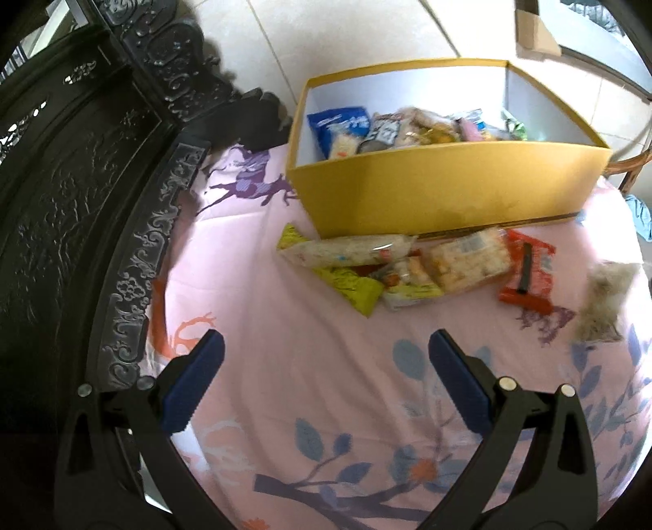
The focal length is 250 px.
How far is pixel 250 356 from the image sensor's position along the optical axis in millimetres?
246

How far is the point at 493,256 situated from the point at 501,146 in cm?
9.9

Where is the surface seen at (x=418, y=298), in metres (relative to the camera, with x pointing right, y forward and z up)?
(0.081, 0.206, -0.034)

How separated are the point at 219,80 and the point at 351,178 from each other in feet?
1.067

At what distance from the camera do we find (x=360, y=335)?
0.226m

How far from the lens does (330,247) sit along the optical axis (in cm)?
22.8

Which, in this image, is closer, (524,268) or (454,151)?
(454,151)

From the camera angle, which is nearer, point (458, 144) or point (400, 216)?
point (458, 144)

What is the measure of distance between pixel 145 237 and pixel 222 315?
0.517 ft

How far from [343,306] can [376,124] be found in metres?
0.223

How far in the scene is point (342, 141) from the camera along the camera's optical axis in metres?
0.261

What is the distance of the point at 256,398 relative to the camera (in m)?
0.221

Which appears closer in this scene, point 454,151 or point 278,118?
point 454,151

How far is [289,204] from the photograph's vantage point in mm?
336

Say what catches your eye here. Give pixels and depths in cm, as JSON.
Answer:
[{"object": "yellow box", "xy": [448, 196], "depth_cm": 18.6}, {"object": "red wrapper", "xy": [528, 277], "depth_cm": 17.2}, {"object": "blue packet", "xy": [338, 126], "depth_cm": 27.3}]

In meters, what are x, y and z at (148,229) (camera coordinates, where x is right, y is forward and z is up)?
(-0.250, 0.288, 0.043)

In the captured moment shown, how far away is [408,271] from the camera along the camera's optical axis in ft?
0.704

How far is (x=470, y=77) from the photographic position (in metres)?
0.250
